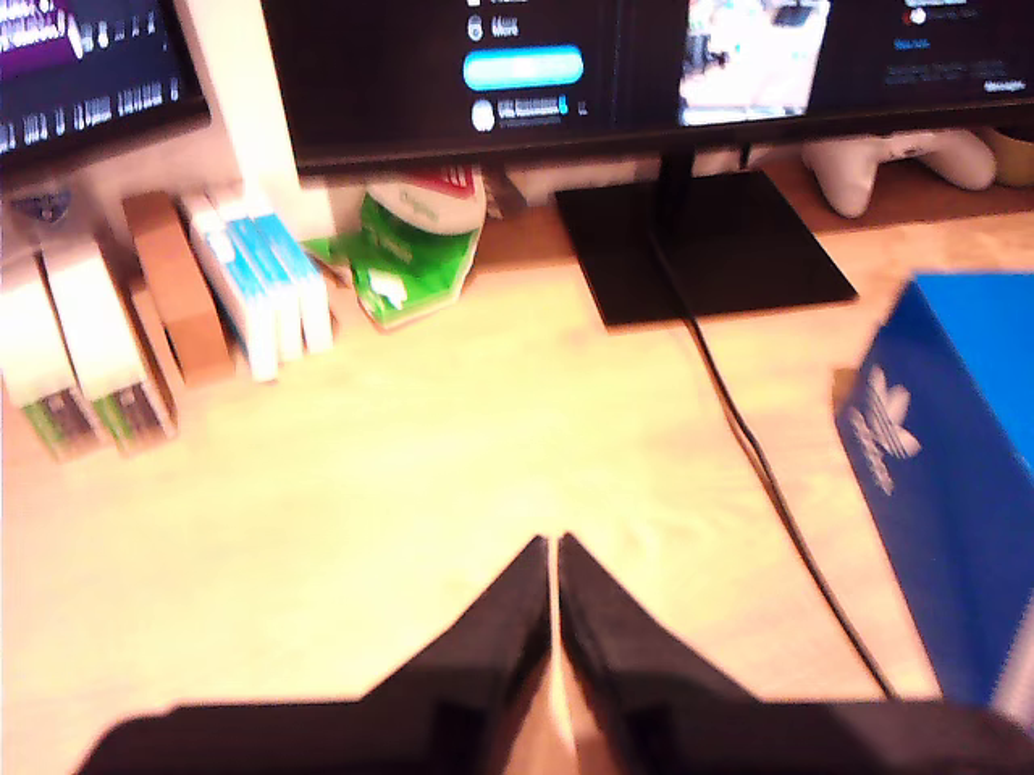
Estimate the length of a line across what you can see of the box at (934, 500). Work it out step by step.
Actual size ≈ 18.7 cm
Opposite edges: (934, 275), (934, 669)
Size in the image = 669 − 275 = 394 px
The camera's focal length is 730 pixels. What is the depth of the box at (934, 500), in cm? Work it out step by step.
Depth = focal length × actual size ÷ size in the image = 730 × 18.7 ÷ 394 = 34.6 cm
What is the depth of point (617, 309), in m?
0.51
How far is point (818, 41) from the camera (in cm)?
42.4
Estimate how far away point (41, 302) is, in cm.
43.0
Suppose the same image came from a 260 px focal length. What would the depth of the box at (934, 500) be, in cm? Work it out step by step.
Depth = focal length × actual size ÷ size in the image = 260 × 18.7 ÷ 394 = 12.3 cm
